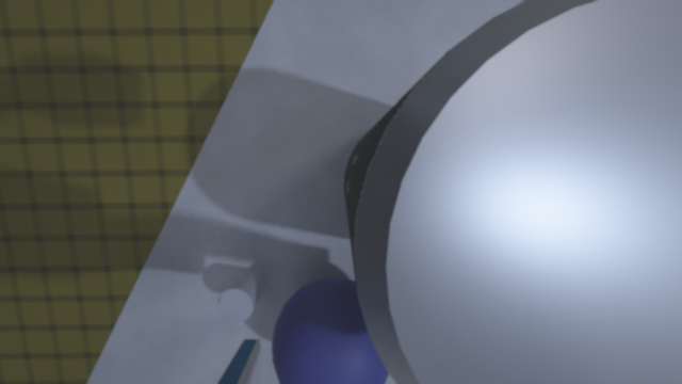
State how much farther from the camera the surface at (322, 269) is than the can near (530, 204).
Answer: 11.6 cm
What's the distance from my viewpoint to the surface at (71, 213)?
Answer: 14.5 cm
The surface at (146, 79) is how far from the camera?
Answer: 13.6 cm
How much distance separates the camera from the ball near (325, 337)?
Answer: 9.9 cm
